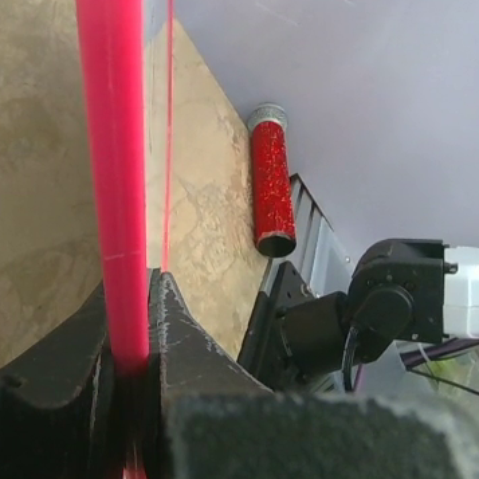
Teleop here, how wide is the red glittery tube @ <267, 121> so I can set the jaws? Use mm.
40 mm
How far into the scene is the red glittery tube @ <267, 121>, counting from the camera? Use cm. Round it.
64 cm
